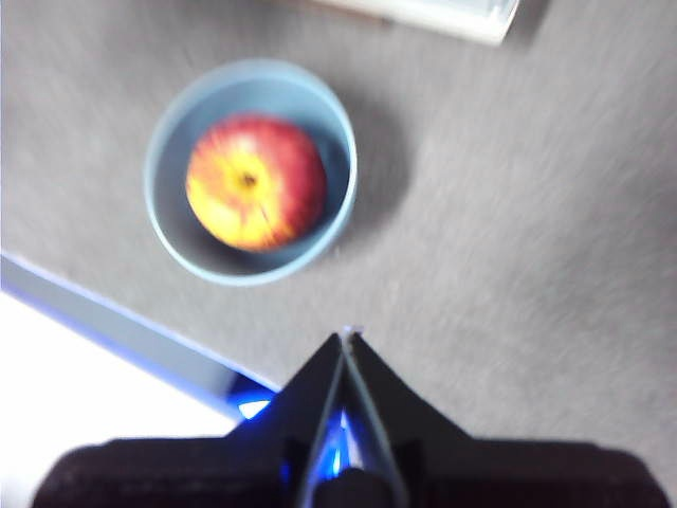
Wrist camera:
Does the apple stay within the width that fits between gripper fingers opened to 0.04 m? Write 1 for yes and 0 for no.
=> 0
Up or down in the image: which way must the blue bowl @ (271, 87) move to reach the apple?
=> down
